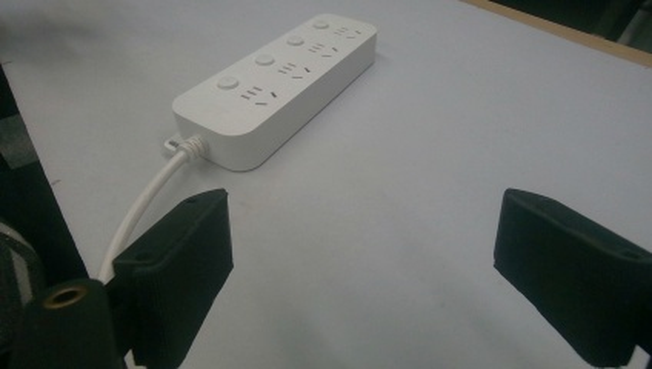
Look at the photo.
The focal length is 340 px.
depth to the point at <362, 346> (cm):
15.3
depth to the point at <203, 259> (cm):
7.6
depth to the point at <220, 122> (cm):
21.1
depth to the point at <256, 211> (cm):
20.4
depth to the point at <434, 83> (cm):
31.4
depth to the point at <263, 199> (cm):
21.1
distance between the point at <263, 199> and the point at <203, 259> (cm):
13.5
